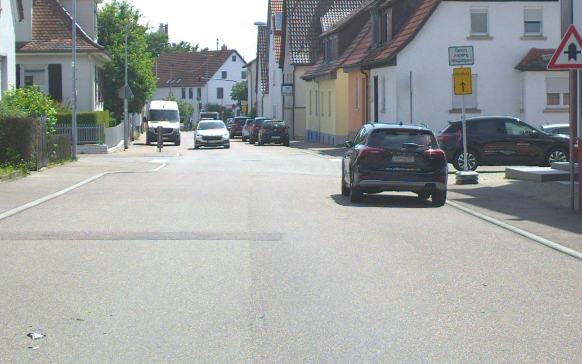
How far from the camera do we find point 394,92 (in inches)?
2489

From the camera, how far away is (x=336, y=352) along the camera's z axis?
10.3m

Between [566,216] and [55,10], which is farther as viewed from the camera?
[55,10]

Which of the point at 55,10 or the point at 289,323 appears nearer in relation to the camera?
the point at 289,323

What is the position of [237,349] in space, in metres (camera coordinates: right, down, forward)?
(-0.36, 1.12, 10.40)

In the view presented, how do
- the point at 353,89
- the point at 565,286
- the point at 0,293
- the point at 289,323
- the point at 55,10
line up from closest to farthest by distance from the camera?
the point at 289,323
the point at 0,293
the point at 565,286
the point at 55,10
the point at 353,89

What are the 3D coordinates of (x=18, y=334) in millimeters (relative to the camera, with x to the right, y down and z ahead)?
(-1949, 1079, 11078)

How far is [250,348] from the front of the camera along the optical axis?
1041cm

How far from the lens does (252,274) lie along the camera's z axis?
605 inches

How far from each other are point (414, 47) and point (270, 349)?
4925cm

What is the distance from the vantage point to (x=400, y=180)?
28.0 metres

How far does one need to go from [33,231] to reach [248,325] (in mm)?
9884

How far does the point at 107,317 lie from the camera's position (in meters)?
12.0

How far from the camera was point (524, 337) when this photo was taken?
11181 millimetres

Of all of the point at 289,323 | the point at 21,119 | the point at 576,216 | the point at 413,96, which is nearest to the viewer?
the point at 289,323

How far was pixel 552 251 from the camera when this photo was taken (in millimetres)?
19208

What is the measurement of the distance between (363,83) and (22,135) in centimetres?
3737

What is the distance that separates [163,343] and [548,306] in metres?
4.04

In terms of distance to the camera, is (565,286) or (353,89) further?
(353,89)

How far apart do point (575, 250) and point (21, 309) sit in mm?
8311

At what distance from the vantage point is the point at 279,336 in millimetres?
11011

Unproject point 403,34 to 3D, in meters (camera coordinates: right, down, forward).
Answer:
(4.69, -6.10, 64.11)

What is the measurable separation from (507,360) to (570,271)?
6.68 m
